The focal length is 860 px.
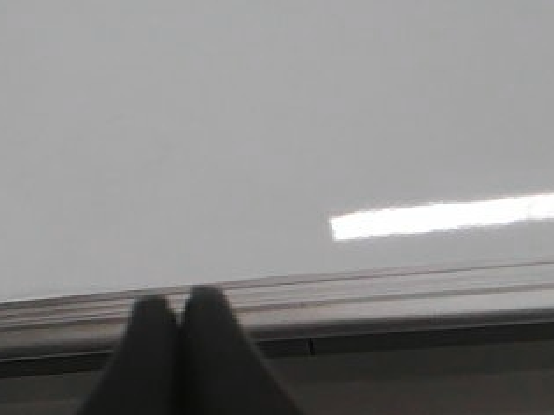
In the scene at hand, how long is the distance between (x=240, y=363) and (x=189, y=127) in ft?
0.762

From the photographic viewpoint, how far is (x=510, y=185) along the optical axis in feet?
0.987

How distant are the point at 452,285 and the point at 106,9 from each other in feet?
0.537

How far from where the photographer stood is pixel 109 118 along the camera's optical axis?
0.325 m

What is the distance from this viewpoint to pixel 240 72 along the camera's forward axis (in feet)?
1.042

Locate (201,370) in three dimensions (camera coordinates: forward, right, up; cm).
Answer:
(9.3, -0.8, -1.7)

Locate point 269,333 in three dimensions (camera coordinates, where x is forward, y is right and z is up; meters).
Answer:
(0.308, -0.003, -0.043)

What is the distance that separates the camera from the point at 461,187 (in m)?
0.304

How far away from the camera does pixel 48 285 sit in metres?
0.326

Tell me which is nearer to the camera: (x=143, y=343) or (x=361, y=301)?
(x=143, y=343)

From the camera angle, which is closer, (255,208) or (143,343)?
(143,343)

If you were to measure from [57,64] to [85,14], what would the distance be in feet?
0.074

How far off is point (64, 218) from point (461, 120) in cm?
15.1

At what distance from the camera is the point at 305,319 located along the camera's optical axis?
1.002 feet

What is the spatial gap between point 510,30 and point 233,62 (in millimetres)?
98

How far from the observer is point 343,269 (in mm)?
309

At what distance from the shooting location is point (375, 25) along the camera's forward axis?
1.018 ft

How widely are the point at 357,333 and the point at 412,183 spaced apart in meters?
0.055

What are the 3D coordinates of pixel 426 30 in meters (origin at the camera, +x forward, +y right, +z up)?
(0.308, 0.053, 0.063)

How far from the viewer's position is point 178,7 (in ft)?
1.059

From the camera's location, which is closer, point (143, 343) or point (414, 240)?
point (143, 343)
